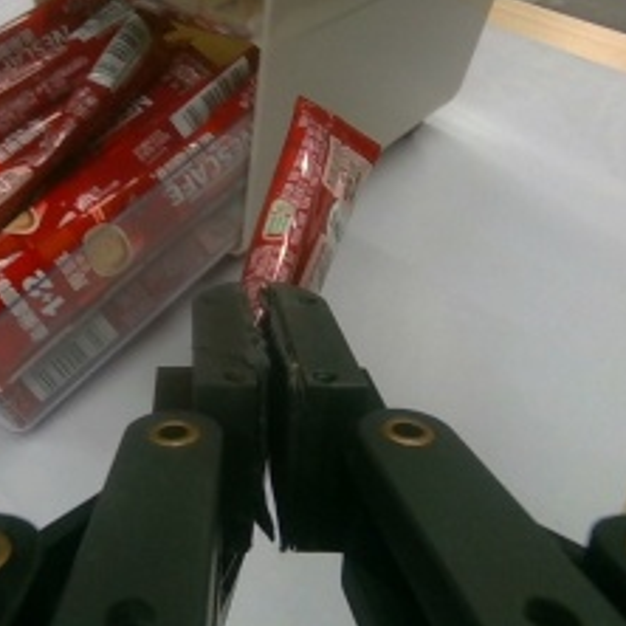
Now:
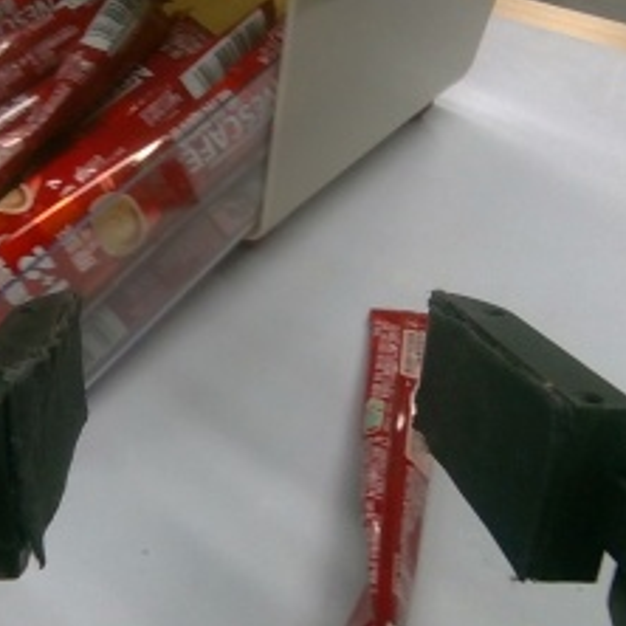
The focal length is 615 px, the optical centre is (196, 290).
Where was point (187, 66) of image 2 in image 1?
[178, 106]
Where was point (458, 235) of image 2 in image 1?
[428, 253]
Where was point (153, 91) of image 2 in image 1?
[147, 129]
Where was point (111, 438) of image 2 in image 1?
[100, 425]
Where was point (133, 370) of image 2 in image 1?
[124, 366]
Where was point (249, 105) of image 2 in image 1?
[228, 147]
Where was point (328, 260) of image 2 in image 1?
hidden
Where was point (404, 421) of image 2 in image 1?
hidden
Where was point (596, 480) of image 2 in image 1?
on the gripper
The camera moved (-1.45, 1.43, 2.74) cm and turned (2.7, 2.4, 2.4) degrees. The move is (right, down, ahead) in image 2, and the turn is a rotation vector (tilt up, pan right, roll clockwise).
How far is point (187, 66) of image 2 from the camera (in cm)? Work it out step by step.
Same point in image 1: (178, 106)
Lens distortion: small
Corrected for the turn = (178, 106) rotated by (-2.7, -2.4, -2.4) degrees = (146, 138)
Disparity in y = 138 - 66 = 72 px
Pixels from centre = 138 - 290 = -152 px
Depth = (focal length × move down - pixels from centre × move ahead) / disparity = (615 × 1.43 - (-152) × 2.74) / 72 = (879.45 - (-416.48)) / 72 = 1295.93 / 72 = 18.0 cm
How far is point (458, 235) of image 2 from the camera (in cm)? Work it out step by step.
Same point in image 1: (428, 253)
Lens distortion: small
Corrected for the turn = (428, 253) rotated by (-2.7, -2.4, -2.4) degrees = (397, 273)
Disparity in x = 397 - 458 = -61 px
Pixels from centre = 397 - 196 = 201 px
Depth = (focal length × move right - pixels from centre × move ahead) / disparity = (615 × (-1.45) - 201 × 2.74) / (-61) = (-891.75 - 550.74) / (-61) = -1442.49 / (-61) = 23.6 cm
